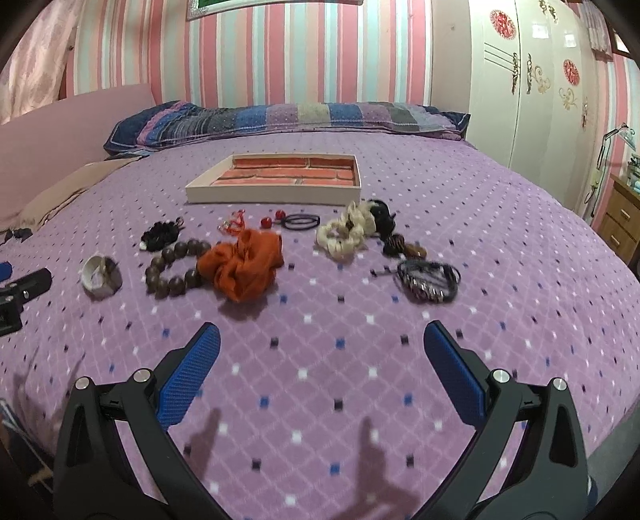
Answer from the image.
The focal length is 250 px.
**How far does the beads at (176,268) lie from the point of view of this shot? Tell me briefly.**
It's roughly 27.3 cm from the lens.

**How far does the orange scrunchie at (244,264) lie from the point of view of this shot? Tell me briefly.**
It's roughly 19.5 cm from the lens.

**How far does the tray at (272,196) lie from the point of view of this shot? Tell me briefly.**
It's roughly 41.9 cm from the lens.

